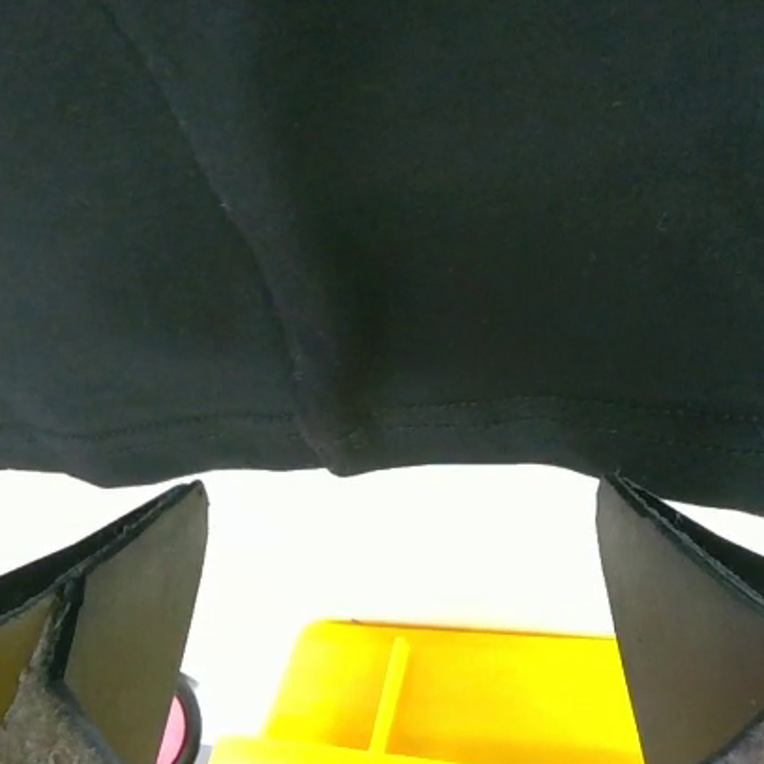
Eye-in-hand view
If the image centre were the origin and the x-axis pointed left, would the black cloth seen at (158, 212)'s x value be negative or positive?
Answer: positive
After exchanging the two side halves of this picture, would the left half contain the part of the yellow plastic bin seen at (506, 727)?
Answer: yes
